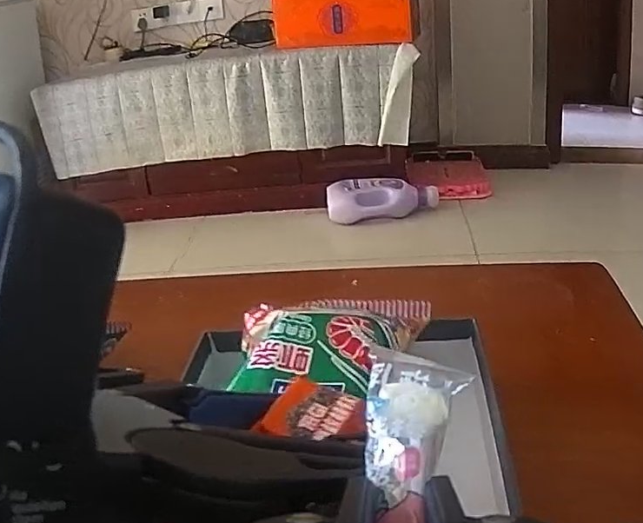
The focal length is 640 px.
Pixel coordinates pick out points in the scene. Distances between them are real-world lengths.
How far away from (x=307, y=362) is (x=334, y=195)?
1617mm

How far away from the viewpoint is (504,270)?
537 mm

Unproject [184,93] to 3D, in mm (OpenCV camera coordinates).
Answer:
(-430, -524, 1919)

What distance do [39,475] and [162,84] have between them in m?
1.932

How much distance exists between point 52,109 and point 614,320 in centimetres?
196.7

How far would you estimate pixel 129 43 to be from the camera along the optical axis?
2.264 metres

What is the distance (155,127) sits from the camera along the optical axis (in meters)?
1.974

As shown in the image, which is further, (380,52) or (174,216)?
(174,216)

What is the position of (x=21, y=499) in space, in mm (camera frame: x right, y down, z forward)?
(-69, 51, 125)

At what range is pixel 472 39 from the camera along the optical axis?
212.7 cm

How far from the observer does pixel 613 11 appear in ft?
10.417

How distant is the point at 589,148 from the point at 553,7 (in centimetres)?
67.2

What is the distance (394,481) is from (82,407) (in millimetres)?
72

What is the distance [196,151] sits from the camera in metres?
2.003

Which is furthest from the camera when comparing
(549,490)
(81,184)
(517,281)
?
(81,184)

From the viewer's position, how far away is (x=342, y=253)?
1725 mm

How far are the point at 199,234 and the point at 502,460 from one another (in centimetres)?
175.2

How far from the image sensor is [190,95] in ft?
6.298

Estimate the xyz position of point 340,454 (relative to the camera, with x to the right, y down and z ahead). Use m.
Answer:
(0.005, 0.060, 0.192)

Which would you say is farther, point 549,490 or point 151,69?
point 151,69

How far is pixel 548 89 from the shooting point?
85.87 inches

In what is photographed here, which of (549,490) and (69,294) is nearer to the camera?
(69,294)

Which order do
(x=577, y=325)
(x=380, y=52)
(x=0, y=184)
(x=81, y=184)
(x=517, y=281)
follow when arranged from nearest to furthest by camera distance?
(x=0, y=184)
(x=577, y=325)
(x=517, y=281)
(x=380, y=52)
(x=81, y=184)
